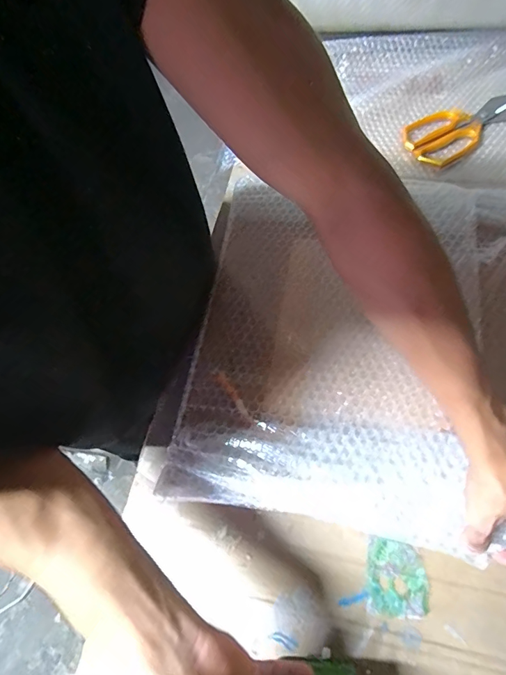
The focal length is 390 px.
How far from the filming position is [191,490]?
41.2cm

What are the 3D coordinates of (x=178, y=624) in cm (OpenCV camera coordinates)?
(-4.8, 19.1, 28.6)

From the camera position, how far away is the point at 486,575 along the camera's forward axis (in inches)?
14.69

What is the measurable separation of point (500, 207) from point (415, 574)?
41.7 cm

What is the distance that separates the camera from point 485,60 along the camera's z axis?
0.581 m

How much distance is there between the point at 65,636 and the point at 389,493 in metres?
1.190

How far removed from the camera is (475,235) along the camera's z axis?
44.6cm

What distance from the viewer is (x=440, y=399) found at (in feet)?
0.978

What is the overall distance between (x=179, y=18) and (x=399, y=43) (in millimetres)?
666

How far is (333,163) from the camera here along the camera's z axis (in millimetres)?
213

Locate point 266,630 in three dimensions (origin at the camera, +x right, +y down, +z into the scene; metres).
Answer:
(0.015, 0.276, 0.396)

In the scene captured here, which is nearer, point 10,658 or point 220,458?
point 220,458

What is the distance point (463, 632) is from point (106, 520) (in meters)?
0.331

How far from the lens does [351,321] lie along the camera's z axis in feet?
1.432

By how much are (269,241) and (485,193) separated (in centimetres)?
28.0

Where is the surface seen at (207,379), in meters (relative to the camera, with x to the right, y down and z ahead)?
(-0.050, 0.046, 0.458)

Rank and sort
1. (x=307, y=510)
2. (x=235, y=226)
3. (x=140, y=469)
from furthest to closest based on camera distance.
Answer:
(x=235, y=226) → (x=140, y=469) → (x=307, y=510)

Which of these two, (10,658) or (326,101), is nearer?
(326,101)

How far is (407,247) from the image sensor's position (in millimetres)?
236

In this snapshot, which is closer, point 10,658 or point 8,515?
point 8,515

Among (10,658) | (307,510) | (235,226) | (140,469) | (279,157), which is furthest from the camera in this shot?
(10,658)

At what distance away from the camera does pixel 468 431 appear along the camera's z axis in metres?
0.300

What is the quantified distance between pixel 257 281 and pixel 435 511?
312mm
